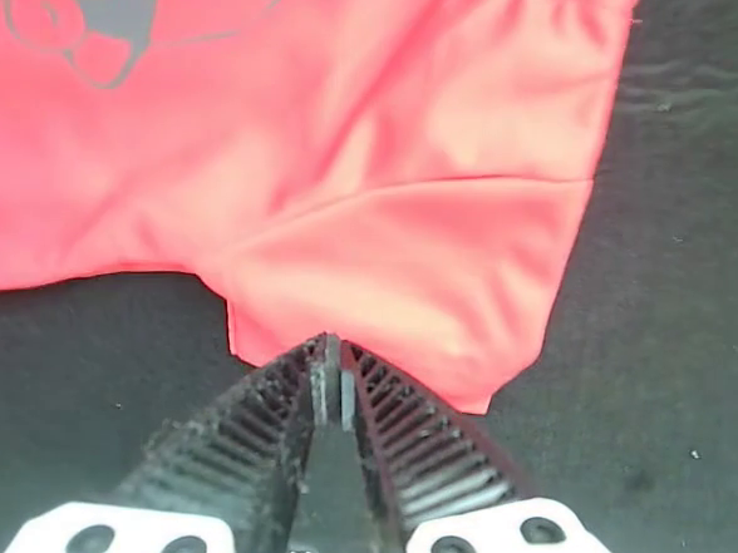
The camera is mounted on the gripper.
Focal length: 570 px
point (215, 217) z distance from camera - 215 millimetres
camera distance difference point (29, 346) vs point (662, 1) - 49 millimetres
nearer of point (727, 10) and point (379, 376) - point (379, 376)
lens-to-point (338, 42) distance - 199 millimetres
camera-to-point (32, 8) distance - 193 millimetres
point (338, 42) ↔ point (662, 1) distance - 111 millimetres
